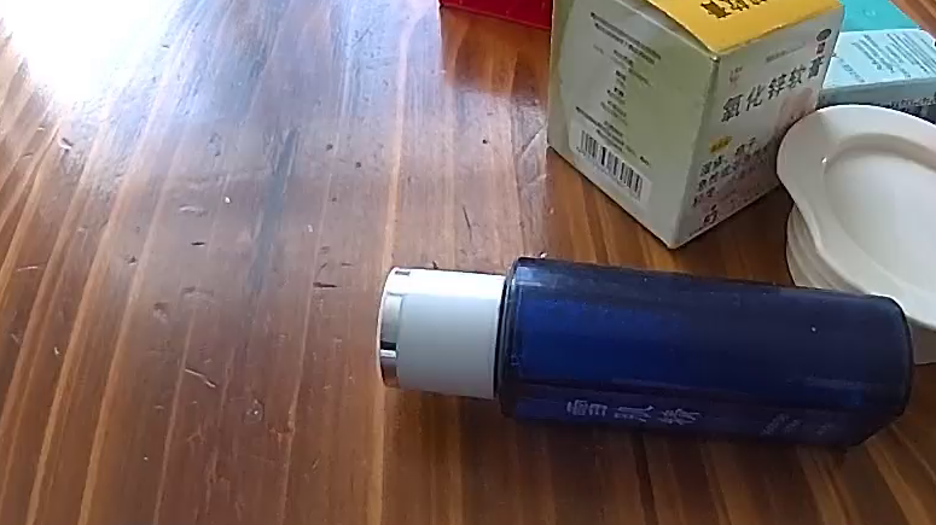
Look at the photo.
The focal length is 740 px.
Q1. To switch this shot from landscape to portrait, suppose you rotate it a quarter turn to the right, clockwise. Would the white round lid then sit above or below the blue bottle seen at (559, 342)?
A1. Below

Q2. If the image were rotated 90 degrees counterclockwise, would the white round lid be below or above the blue bottle seen at (559, 342)?
A2. Above

